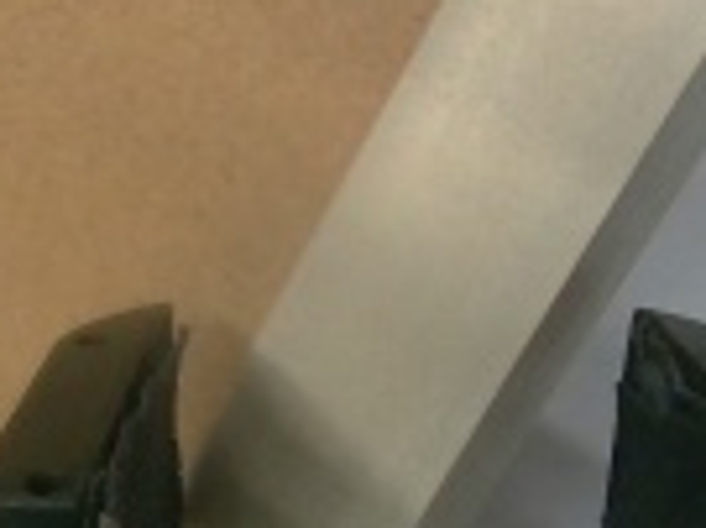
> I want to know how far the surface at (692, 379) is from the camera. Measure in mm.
around 91 millimeters
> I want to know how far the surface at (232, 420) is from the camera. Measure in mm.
around 106 millimeters
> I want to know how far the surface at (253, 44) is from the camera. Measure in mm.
around 118 millimeters
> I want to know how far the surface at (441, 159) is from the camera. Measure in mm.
around 106 millimeters
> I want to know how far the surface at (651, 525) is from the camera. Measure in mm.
around 94 millimeters
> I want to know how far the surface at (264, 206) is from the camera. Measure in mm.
around 117 millimeters
